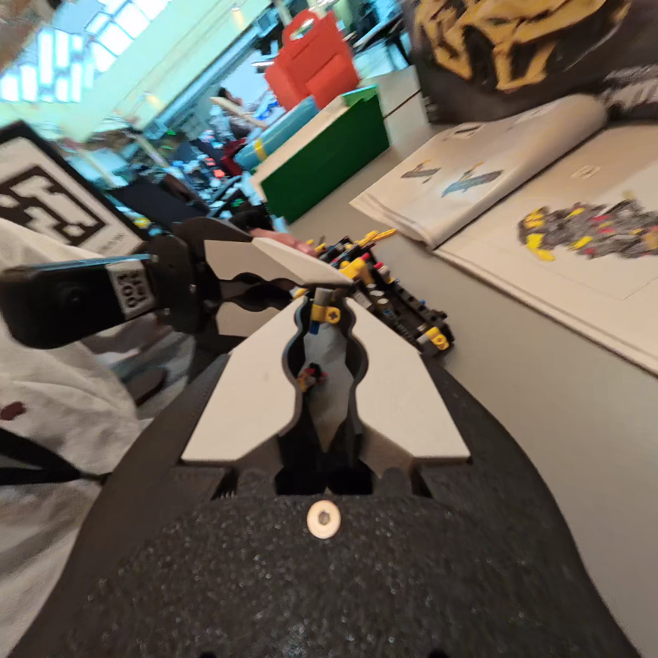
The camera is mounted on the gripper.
A string stretched from the point at (189,424) to the open instruction booklet at (534,256) would measure 10 inches.
In this image, the depth of the point at (545,451) is roughly 6 inches.
The camera is separated from the open instruction booklet at (534,256) by 9 inches.
Seen from the camera, the point at (519,104) lies at a depth of 13 inches.
A straight line from the point at (55,40) to the point at (639,98) would be 261 inches long.
The z-distance from the camera to the point at (189,424) is 3 inches.
The point at (55,40) appears at a camera distance of 151 inches.
